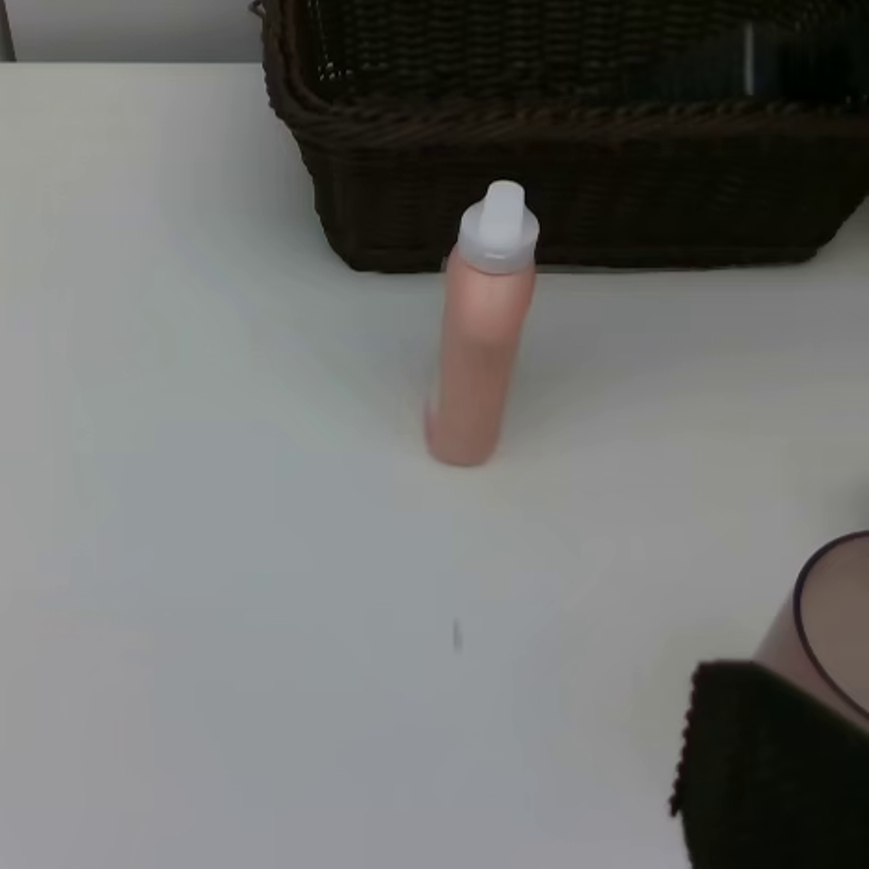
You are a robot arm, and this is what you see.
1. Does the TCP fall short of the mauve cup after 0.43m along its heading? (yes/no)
No.
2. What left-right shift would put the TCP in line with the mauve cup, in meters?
Probably 0.155m right.
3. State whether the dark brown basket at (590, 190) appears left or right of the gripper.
Confirmed: right.
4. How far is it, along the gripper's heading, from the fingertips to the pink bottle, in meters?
0.286m forward.
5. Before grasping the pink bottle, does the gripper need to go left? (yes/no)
No.
